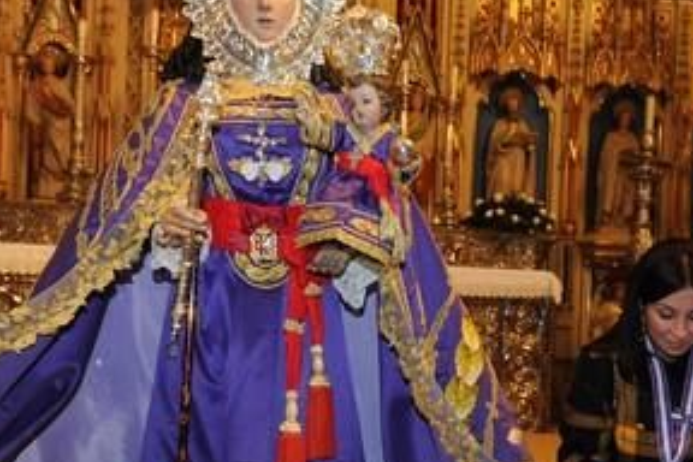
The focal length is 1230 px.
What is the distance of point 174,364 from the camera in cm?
310

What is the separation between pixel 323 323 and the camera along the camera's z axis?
3.11 meters

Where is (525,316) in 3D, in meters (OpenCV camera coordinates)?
(1.07, 0.51, 7.28)

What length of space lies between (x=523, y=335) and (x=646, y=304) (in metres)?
4.20

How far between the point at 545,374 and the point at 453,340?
4.47 meters

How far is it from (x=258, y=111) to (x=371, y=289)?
0.54 m

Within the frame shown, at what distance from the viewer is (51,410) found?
309 cm

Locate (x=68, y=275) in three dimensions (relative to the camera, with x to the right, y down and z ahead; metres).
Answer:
(-0.64, 0.11, 3.02)

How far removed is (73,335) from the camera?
310 centimetres

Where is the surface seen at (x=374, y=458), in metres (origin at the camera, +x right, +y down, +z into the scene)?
(0.07, 0.62, 3.31)

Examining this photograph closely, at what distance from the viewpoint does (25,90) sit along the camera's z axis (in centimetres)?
967

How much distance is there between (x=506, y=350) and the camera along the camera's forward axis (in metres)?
7.23

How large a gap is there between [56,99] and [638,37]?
4.75m

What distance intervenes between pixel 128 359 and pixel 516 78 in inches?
298

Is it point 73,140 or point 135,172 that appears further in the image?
point 73,140

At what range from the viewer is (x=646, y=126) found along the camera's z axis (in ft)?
33.2

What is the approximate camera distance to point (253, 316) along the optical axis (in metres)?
3.04

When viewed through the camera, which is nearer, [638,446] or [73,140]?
[638,446]

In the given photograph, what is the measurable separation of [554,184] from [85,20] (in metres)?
3.89

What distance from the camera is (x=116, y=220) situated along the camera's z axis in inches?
120

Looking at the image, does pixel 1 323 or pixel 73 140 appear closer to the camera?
pixel 1 323
